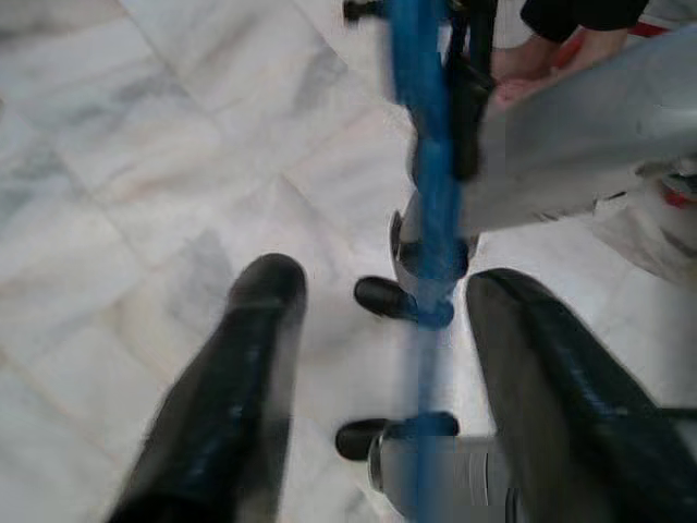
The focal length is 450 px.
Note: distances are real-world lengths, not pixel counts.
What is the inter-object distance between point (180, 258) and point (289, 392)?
0.829 metres

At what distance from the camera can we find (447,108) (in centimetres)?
22.5

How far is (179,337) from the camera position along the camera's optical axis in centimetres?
80.4

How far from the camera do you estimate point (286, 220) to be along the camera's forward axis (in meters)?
0.874

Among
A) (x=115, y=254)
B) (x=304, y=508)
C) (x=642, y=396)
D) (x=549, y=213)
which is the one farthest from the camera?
(x=115, y=254)

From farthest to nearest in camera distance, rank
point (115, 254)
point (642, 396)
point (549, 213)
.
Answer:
point (115, 254) → point (549, 213) → point (642, 396)

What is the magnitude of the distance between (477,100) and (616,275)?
0.873m

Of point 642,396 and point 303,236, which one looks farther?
point 303,236

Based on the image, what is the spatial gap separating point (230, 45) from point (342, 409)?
2.621ft

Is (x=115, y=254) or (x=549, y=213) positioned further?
(x=115, y=254)

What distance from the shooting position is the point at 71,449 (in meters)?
0.751

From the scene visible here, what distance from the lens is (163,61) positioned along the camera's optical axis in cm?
94.8

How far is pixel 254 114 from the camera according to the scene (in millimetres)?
932

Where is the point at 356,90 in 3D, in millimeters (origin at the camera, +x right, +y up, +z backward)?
(9, 370, -962)

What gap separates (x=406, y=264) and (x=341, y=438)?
493mm

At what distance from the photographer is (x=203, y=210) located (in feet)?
2.856

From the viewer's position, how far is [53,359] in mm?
785

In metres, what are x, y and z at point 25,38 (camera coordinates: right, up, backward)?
(-0.691, 0.471, -0.936)

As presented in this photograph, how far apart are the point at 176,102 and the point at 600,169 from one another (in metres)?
0.886

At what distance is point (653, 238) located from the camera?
95.9 centimetres

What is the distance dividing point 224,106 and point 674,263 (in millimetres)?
1020

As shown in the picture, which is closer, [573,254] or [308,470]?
[308,470]

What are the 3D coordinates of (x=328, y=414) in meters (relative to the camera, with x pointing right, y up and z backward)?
(-0.042, -0.268, -0.774)
